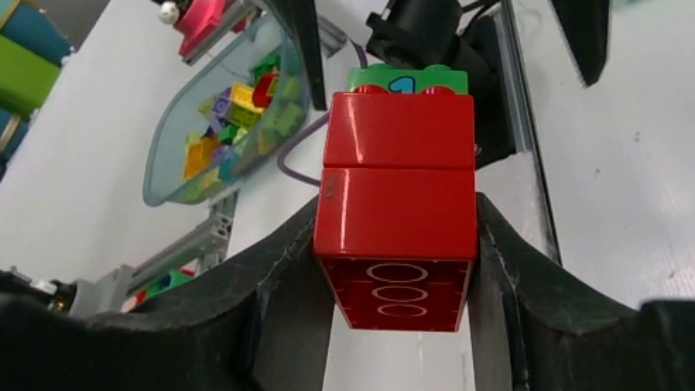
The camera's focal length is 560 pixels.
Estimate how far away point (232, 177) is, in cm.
87.8
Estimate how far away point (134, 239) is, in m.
1.078
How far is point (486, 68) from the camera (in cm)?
56.6
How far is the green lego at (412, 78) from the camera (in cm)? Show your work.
Actual size ≈ 3.1 cm
Endpoints: (351, 77), (466, 80)
Size in pixels = sqrt((466 - 351)^2 + (80 - 77)^2) = 115 px
Depth = focal length * actual size / size in pixels = 560 * 3.1 / 115 = 15.1 cm
